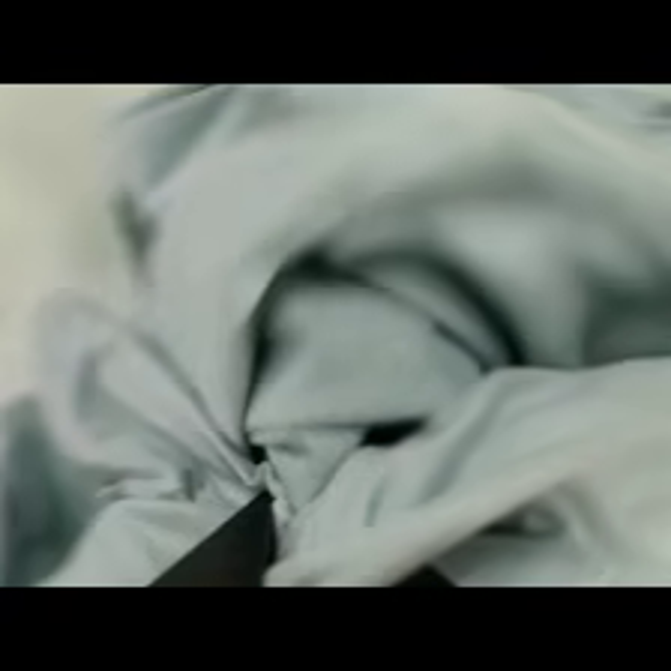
Operator: Tell me how far into the scene pixel (40,148) sits, measured from the camera.
a: 0.24m
b: 0.15m
c: 0.10m
d: 0.06m
Robot: a
Operator: Say whether pixel (34,190) is located less than 0.11m from the camera that shot this.
a: Yes
b: No
Robot: b
Operator: If you stretched a string from pixel (52,265) straight to pixel (34,190), how long would it be?
a: 0.01m
b: 0.03m
Robot: b
